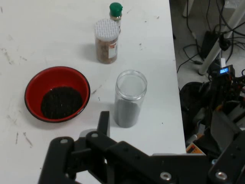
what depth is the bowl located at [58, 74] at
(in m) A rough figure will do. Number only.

0.62

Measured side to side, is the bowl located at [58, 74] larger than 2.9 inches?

yep

